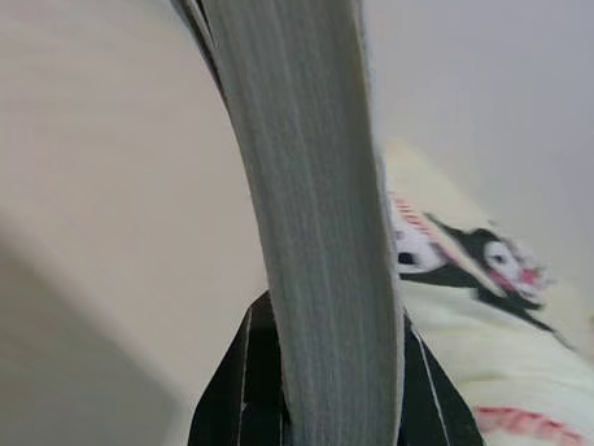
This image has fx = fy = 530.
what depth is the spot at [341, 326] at Approx. 0.063 m.
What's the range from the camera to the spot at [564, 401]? Approx. 0.328 m.
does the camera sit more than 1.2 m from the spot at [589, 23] No.
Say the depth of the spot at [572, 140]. Approx. 0.857 m.
